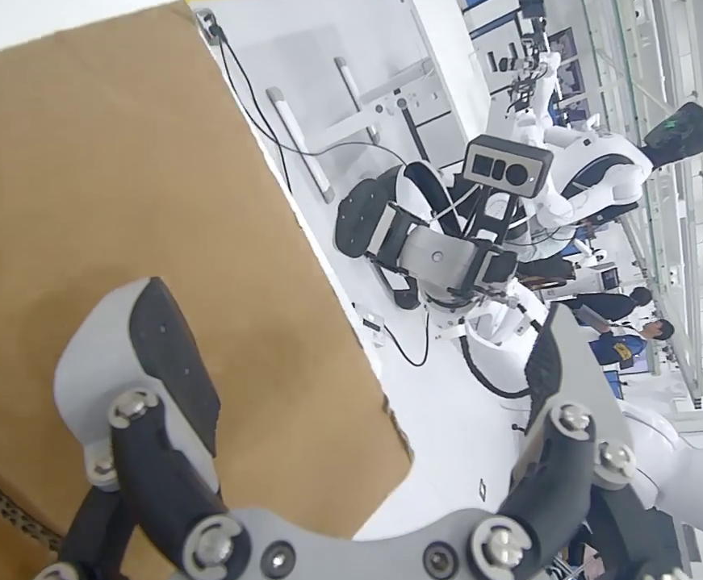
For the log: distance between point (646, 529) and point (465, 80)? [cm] Approx. 168.0 centimetres.
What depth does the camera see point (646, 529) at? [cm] Approx. 6.8 centimetres.
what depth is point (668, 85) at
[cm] Approx. 458.1 centimetres.
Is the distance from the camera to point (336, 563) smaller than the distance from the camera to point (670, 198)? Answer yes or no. Yes.
